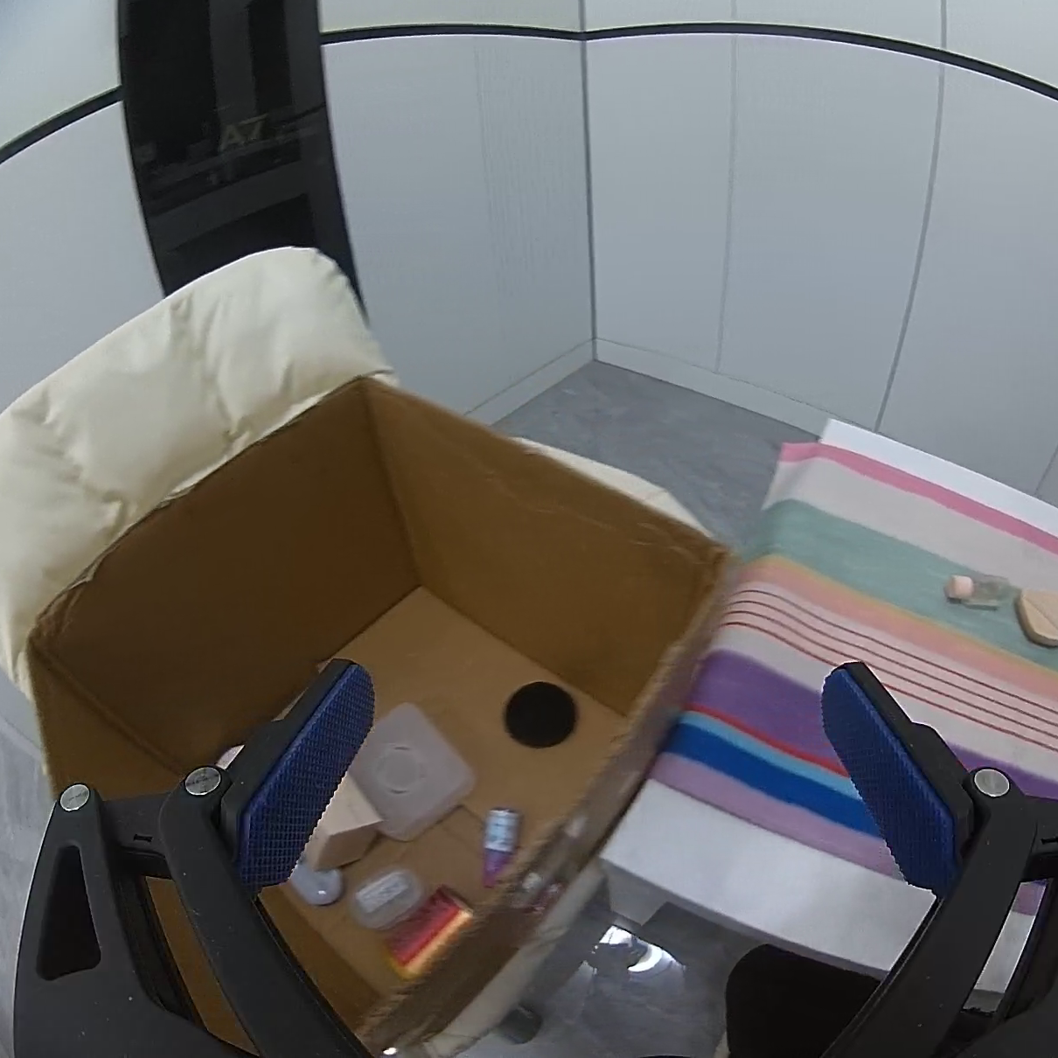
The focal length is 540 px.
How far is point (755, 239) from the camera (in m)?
1.132
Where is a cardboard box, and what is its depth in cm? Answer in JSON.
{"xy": [392, 534], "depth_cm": 41.7}
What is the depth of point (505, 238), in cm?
116.6
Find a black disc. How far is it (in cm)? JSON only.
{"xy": [543, 708], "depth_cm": 38.1}
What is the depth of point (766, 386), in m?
1.361
